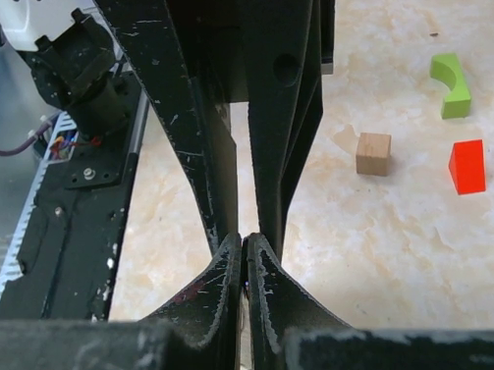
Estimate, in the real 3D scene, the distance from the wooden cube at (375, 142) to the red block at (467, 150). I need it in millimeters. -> 82 millimeters
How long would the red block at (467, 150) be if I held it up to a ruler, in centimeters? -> 4.8 centimeters
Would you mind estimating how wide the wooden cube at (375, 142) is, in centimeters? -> 3.0 centimeters
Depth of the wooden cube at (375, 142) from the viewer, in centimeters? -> 41.2 centimeters
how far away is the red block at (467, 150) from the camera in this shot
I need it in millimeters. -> 386 millimeters
